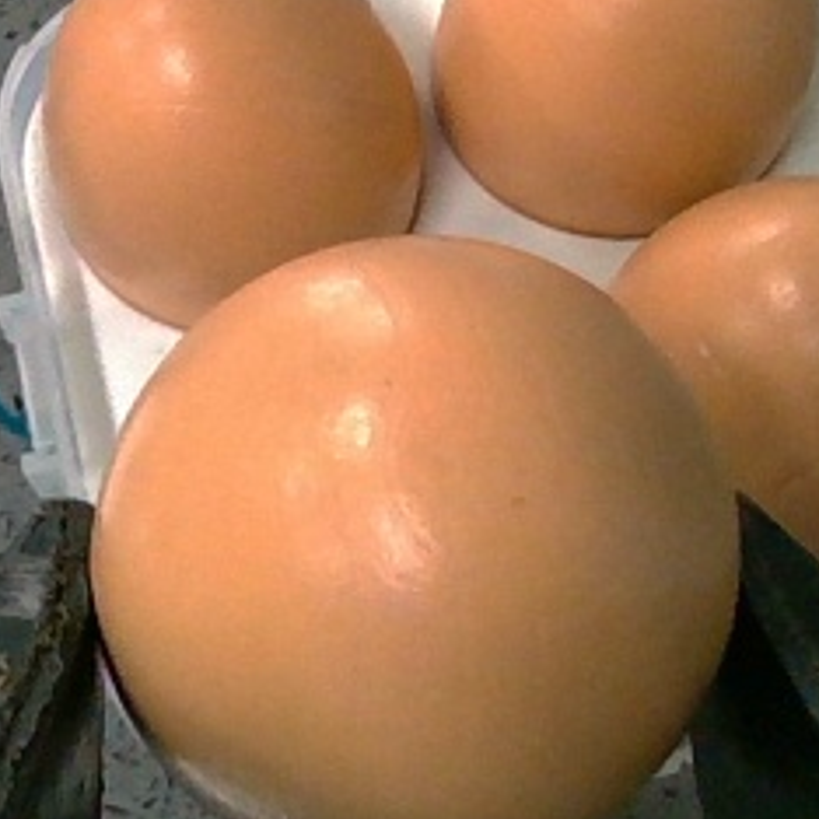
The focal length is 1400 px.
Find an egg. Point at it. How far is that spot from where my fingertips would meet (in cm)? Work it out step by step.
Where the fingertips would meet: at (357, 544), depth ≈ 10.0 cm
Egg: at (411, 544), depth ≈ 8.0 cm
Ahead = object depth - fingertip depth = 8.0 - 10.0 = -2.0 cm
Right of the fingertips ≈ 0.2 cm
Down from the fingertips ≈ -0.5 cm
Straight-line distance = sqrt(ahead^2 + right^2 + down^2) = sqrt((-2.0)^2 + 0.2^2 + (-0.5)^2) = 2.1 cm
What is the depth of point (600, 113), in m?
0.144
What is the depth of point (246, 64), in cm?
13.7
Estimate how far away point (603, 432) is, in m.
0.084
